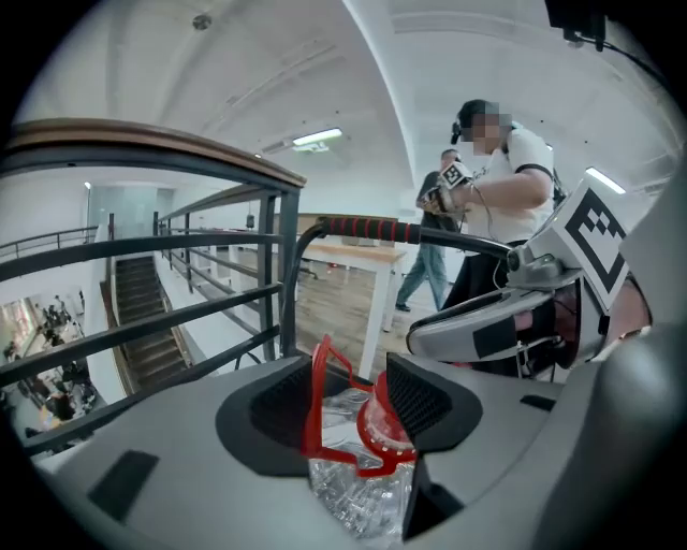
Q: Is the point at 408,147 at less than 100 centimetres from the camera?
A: No.
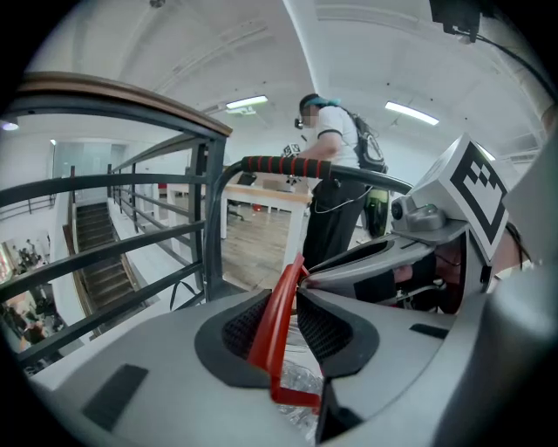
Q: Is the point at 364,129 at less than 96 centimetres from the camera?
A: Yes.
